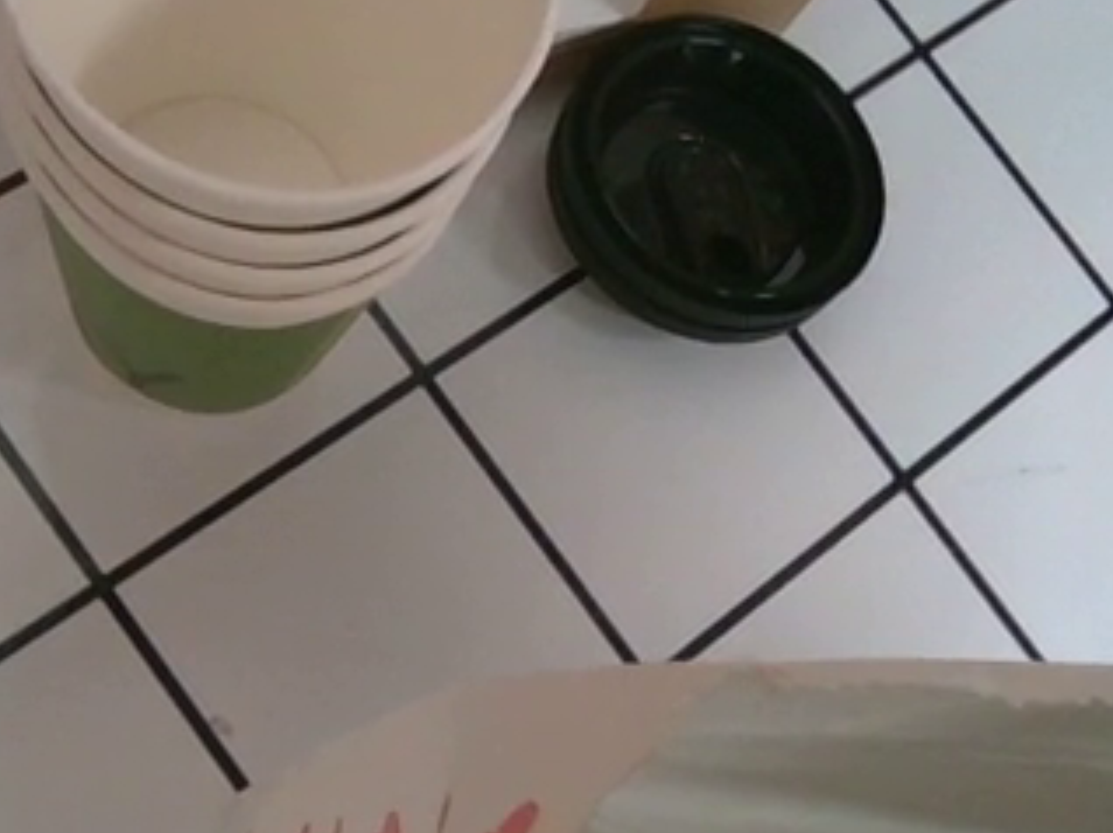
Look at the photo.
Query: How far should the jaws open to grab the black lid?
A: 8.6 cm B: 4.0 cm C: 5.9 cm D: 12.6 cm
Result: A
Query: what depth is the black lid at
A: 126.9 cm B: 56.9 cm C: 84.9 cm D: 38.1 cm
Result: D
